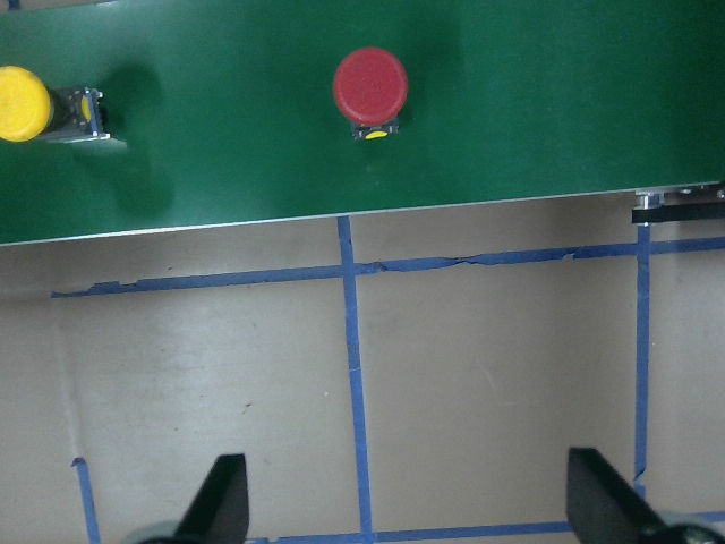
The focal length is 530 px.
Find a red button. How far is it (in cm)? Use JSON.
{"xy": [370, 79], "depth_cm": 29.6}
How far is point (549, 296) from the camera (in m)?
0.434
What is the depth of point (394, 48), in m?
0.336
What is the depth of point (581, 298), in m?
0.434
